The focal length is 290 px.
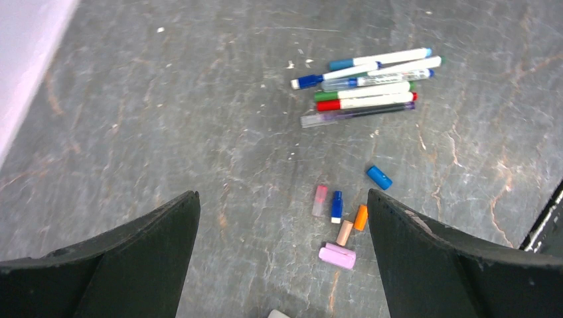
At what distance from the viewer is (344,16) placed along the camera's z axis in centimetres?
37.1

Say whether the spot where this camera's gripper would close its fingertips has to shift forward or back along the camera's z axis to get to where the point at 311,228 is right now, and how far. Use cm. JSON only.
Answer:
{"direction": "forward", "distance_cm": 22.6}

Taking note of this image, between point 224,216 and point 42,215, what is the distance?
301mm

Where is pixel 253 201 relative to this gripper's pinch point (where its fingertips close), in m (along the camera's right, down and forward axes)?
(-0.041, 0.038, 0.239)

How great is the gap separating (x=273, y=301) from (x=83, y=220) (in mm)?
310

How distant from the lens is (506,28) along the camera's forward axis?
0.340 meters

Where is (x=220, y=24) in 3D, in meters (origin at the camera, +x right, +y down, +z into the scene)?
(-0.091, -0.189, 0.400)

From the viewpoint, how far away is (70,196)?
437 millimetres

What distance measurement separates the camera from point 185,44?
0.409 metres

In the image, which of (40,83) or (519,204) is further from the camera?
(40,83)

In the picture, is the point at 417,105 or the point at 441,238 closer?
the point at 441,238

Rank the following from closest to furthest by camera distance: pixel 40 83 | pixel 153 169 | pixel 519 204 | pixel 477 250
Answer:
1. pixel 477 250
2. pixel 519 204
3. pixel 153 169
4. pixel 40 83

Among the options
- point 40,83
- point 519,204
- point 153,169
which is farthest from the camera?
point 40,83

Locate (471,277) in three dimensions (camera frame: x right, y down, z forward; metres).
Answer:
(0.042, 0.027, 0.065)

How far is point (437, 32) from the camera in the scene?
13.87 inches

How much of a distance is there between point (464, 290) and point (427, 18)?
37.8 centimetres

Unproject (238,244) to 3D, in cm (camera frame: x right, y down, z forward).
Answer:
(-6.5, 11.5, 39.1)

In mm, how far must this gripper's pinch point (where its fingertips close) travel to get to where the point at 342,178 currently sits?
232

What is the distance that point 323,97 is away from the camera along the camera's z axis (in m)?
0.364

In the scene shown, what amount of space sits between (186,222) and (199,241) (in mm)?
295

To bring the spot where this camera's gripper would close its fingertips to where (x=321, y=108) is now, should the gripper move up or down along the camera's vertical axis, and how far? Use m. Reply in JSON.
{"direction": "up", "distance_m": 0.084}

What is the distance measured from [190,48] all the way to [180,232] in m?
0.356

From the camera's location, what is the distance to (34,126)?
45.0 cm

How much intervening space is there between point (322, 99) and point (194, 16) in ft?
0.728

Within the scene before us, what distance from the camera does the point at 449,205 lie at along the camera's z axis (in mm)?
347

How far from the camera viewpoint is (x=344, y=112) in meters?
0.363

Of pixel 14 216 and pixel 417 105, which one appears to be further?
pixel 14 216
